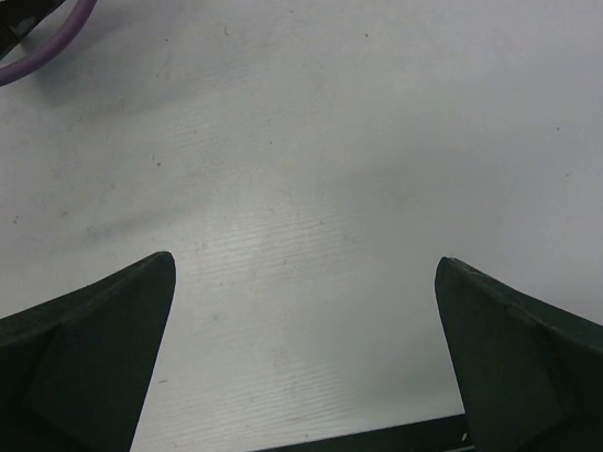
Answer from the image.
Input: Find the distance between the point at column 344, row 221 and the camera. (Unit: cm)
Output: 30.9 centimetres
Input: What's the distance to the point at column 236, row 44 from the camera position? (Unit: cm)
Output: 33.7 centimetres
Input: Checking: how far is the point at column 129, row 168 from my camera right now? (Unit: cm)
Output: 33.4 centimetres
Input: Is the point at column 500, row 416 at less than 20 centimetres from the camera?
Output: yes
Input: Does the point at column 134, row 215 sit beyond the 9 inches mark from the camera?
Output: yes
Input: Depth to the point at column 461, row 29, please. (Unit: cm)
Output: 31.6 centimetres
